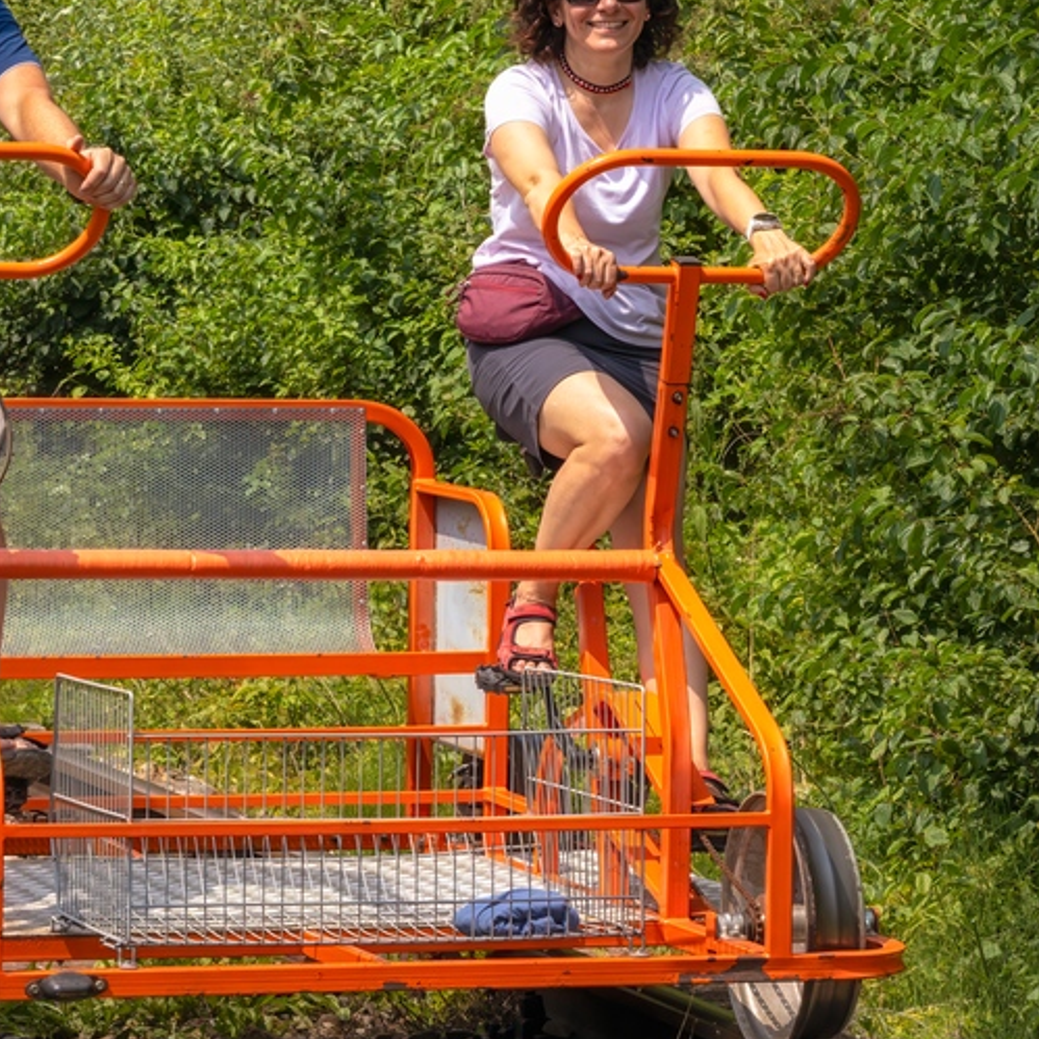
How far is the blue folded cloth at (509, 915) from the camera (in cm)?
465.6
